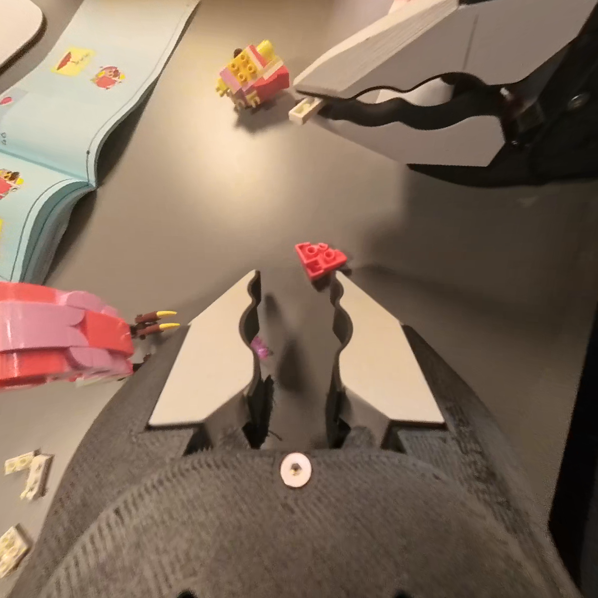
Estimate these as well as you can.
Find the real distance, not the image one, between the small white plate located at (306, 111) and the open pale-blue instruction booklet located at (97, 106). A rough figure will do.
As the crow flies, the small white plate located at (306, 111) to the open pale-blue instruction booklet located at (97, 106) is 8 inches.
Find the real distance, not the image one, between the small red wedge brick located at (320, 260) and the larger red-and-pink curved build located at (61, 333). A rough figure will do.
As the crow flies, the small red wedge brick located at (320, 260) to the larger red-and-pink curved build located at (61, 333) is 5 inches.
Find the real distance, not the image one, between the dark grey table located at (200, 200) and the spot at (290, 131). A rough figure will do.
As the crow flies, the dark grey table located at (200, 200) to the spot at (290, 131) is 3 inches.
Find the real distance, not the image one, between the spot at (79, 69) and the spot at (257, 249). A rough figure will do.
As the crow flies, the spot at (79, 69) to the spot at (257, 249) is 10 inches.
Find the real distance, not the image one, between the spot at (127, 186) and the spot at (340, 296). A rough figure will do.
As the crow flies, the spot at (127, 186) to the spot at (340, 296) is 7 inches.
